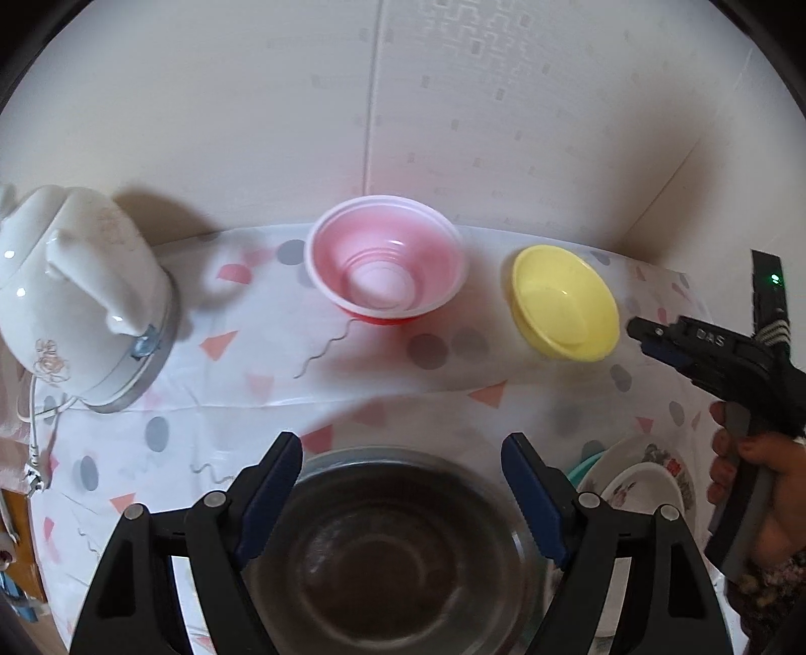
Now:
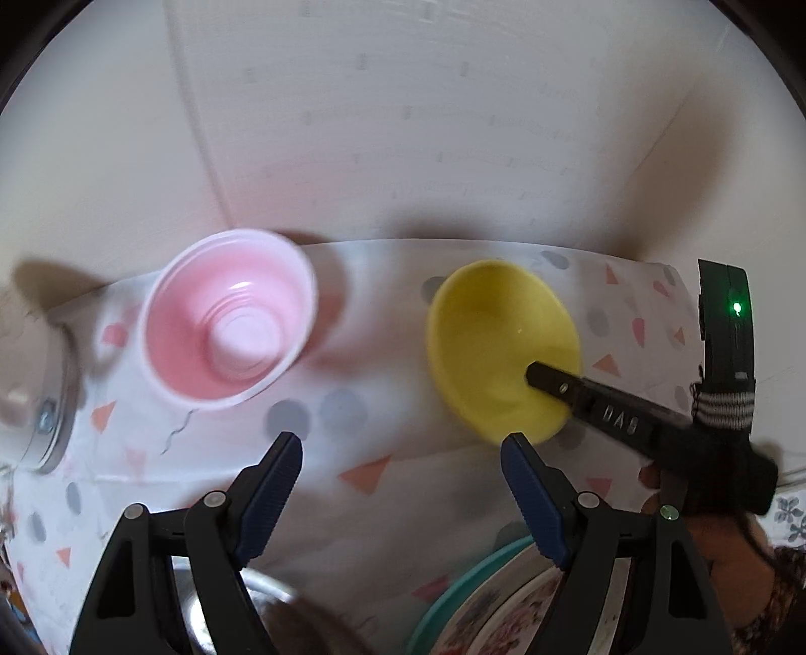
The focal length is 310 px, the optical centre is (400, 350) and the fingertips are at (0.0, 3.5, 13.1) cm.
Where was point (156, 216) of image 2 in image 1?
[302, 173]
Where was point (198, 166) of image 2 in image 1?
[359, 139]
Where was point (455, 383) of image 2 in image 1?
[545, 331]
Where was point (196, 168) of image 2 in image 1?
[357, 140]
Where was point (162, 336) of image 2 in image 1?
[322, 265]
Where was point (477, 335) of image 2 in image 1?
[555, 300]
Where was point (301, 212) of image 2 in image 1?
[424, 196]
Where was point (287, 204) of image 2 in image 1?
[416, 188]
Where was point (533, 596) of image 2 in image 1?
[623, 484]
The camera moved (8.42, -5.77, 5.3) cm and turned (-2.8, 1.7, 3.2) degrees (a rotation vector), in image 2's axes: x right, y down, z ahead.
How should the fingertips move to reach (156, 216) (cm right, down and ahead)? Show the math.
In image 1: (302, 173)
Lens distortion: too large to triangulate
Estimated depth ≈ 16.2 cm
Right of the camera ≈ -18.4 cm
Down from the camera ≈ -10.1 cm
Offset = (right, down, depth) − fingertips = (-18.4, -10.1, 16.2) − (0.0, 3.5, 13.1) = (-18.4, -13.6, 3.1) cm
Between the fingers? no
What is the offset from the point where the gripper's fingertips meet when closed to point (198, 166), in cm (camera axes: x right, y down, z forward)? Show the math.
In image 1: (359, 139)
Lens distortion: too large to triangulate
Estimated depth ≈ 14.3 cm
Right of the camera ≈ -13.3 cm
Down from the camera ≈ -12.1 cm
Offset = (right, down, depth) − fingertips = (-13.3, -12.1, 14.3) − (0.0, 3.5, 13.1) = (-13.3, -15.6, 1.2) cm
Between the fingers? no
